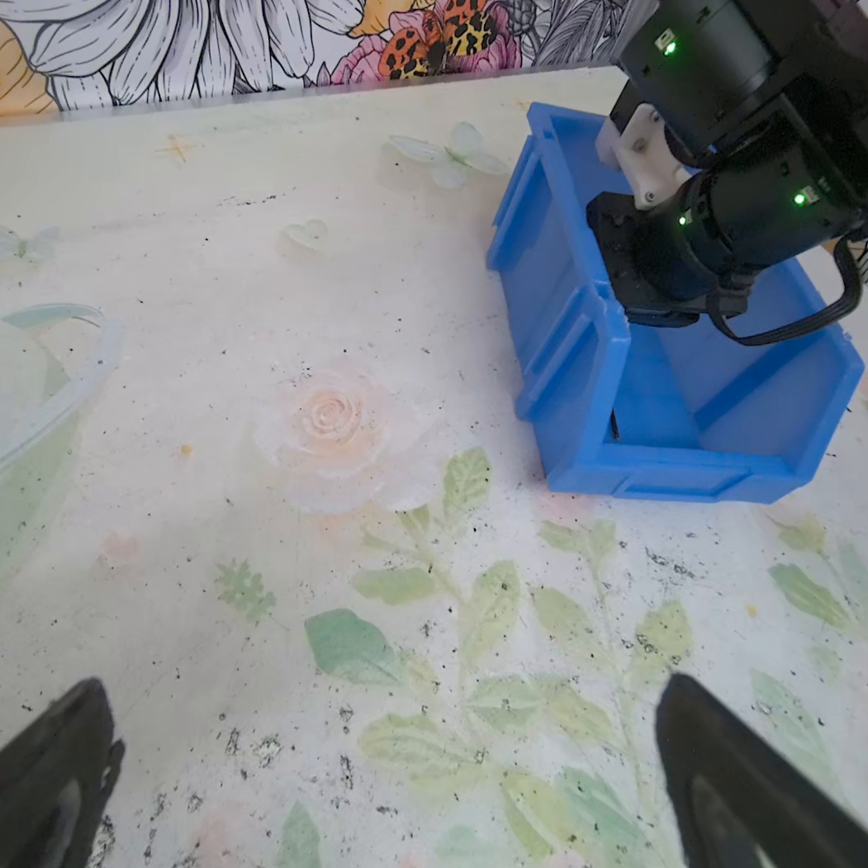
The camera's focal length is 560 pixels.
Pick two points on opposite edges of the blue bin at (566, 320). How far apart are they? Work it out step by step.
Physical span ≈ 25.0 cm
Opposite edges: (496, 233), (792, 491)
Span in the image = √((792 - 496)² + (491 - 233)²) = 393 px
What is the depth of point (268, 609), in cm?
28.3
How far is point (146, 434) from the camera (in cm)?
32.2
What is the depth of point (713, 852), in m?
0.082
